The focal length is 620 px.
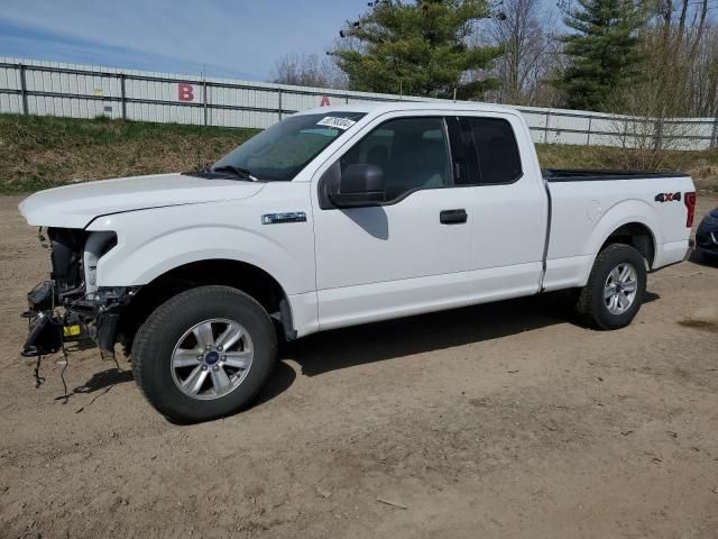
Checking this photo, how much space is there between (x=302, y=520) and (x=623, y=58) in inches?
1544

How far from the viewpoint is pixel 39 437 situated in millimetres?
3609

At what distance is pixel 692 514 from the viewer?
3.01 m

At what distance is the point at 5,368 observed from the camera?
14.9 feet

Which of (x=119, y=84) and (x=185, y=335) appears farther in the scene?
(x=119, y=84)

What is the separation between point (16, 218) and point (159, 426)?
905cm

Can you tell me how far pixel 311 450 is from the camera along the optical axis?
354 centimetres

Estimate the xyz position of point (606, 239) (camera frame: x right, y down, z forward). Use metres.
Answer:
(2.26, -0.27, 5.68)

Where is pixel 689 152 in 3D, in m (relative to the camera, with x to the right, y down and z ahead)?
(14.44, -5.12, 27.16)

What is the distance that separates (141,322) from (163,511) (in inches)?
54.3

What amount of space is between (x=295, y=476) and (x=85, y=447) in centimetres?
124

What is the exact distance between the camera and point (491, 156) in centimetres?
494

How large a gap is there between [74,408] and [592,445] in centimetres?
322

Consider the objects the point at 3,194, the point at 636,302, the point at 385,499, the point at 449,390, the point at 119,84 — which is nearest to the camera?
the point at 385,499

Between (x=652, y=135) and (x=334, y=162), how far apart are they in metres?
19.7

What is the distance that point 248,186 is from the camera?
12.8ft

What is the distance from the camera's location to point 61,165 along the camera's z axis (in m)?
17.0

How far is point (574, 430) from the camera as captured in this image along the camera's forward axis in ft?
12.6

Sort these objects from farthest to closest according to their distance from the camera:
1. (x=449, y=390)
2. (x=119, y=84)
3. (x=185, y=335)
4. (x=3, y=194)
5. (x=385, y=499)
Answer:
(x=119, y=84) → (x=3, y=194) → (x=449, y=390) → (x=185, y=335) → (x=385, y=499)

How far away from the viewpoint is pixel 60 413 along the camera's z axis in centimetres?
390

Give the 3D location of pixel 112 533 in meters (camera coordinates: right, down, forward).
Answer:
(-1.11, 1.19, 2.79)

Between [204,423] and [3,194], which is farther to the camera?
[3,194]

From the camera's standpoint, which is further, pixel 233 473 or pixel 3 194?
pixel 3 194
